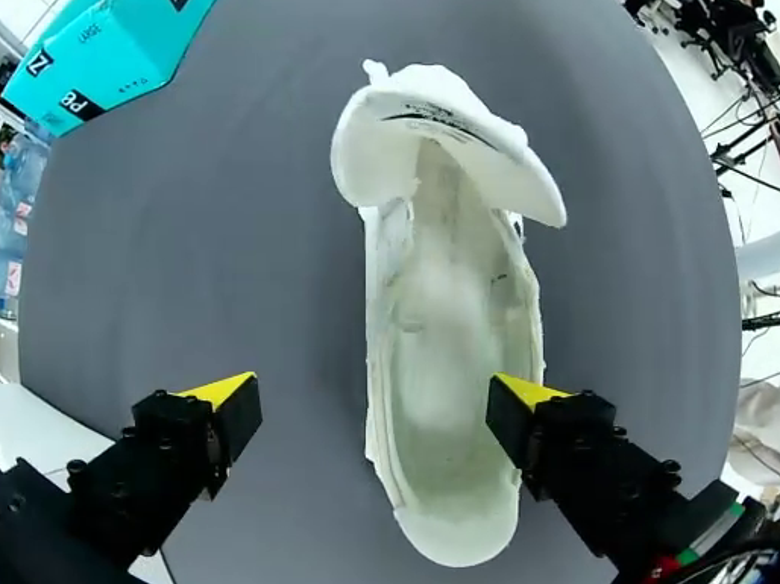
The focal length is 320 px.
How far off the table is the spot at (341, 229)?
0.0 centimeters
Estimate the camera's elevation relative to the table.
21.7 centimeters
